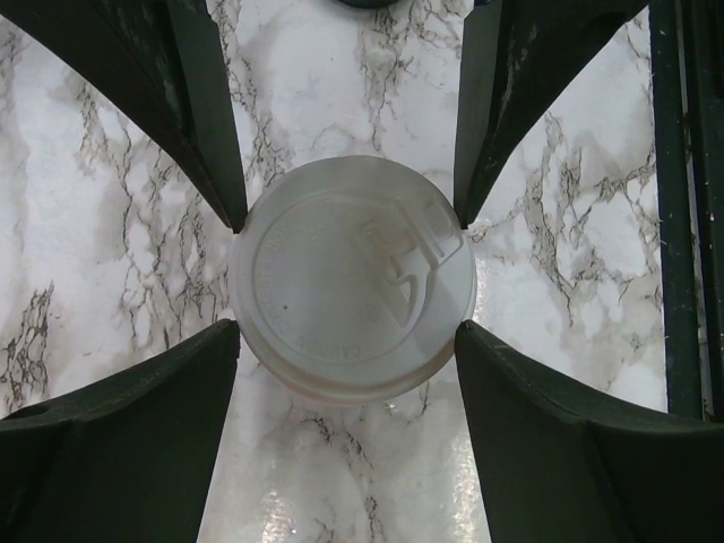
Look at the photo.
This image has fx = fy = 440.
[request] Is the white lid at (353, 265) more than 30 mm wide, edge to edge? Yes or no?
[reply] Yes
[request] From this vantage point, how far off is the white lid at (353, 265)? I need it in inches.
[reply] 5.6 in
